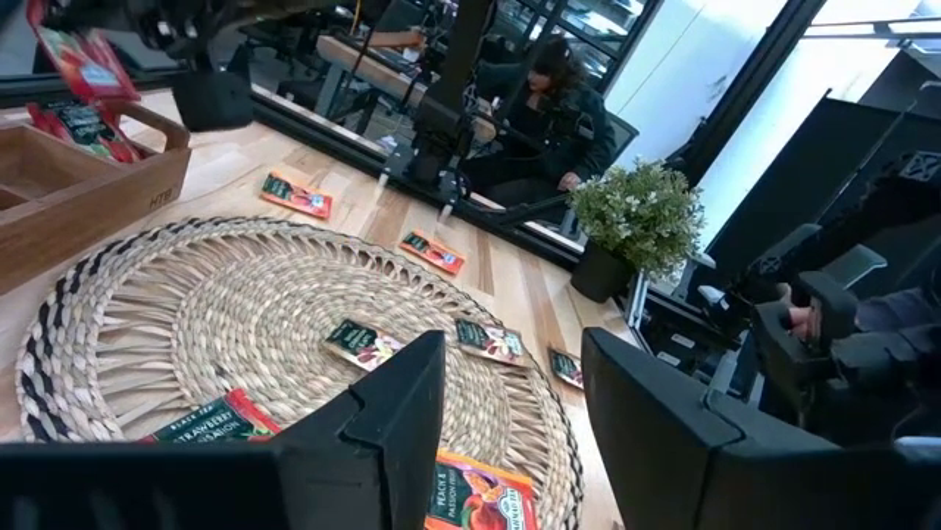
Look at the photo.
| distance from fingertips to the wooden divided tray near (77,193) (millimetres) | 310 |
